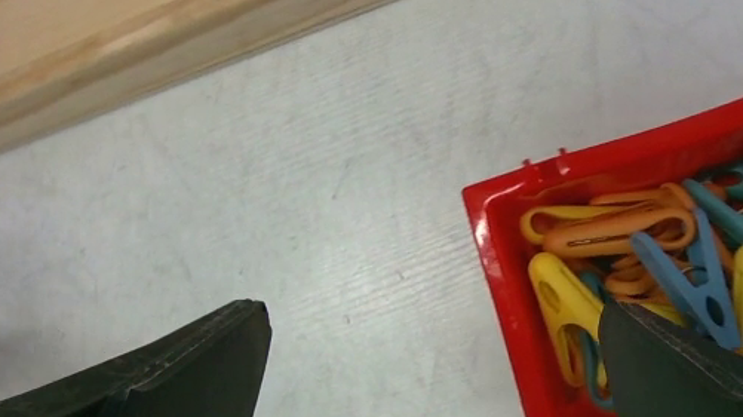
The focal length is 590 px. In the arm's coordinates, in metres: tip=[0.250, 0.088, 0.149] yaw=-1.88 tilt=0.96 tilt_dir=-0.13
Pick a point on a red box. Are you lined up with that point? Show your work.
Red box: pixel (503, 307)
Where the gripper would land if lowered vertically: (503, 289)
Gap right in the picture ≈ 0.010 m
Gap up in the picture ≈ -0.004 m
Picture right, in the arm's axes = (cos(yaw), sin(yaw)) = (cos(-1.88), sin(-1.88)) = (-0.304, -0.953)
Picture up, in the arm's axes = (-sin(yaw), cos(yaw)) = (0.953, -0.304)
Move = gap right × picture right + gap up × picture up = 0.010 × (-0.304, -0.953) + (-0.004) × (0.953, -0.304) = (-0.007, -0.008) m
Goal = tip + move = (0.250, 0.088) + (-0.007, -0.008) = (0.243, 0.080) m
Distance to move = √((-0.007)² + (-0.008)²) = 0.011 m
Lined up (within 0.02 m)? 0.011 < 0.02, so yes
